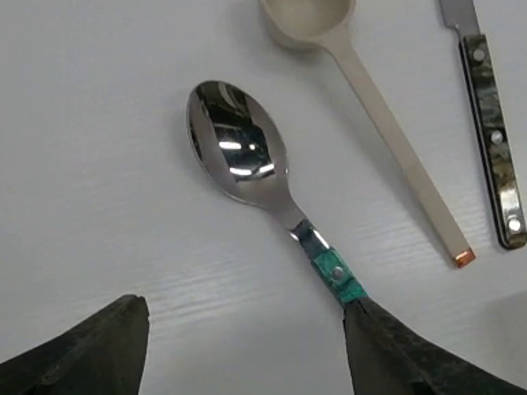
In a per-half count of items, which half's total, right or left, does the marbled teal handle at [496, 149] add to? right
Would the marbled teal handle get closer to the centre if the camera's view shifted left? no
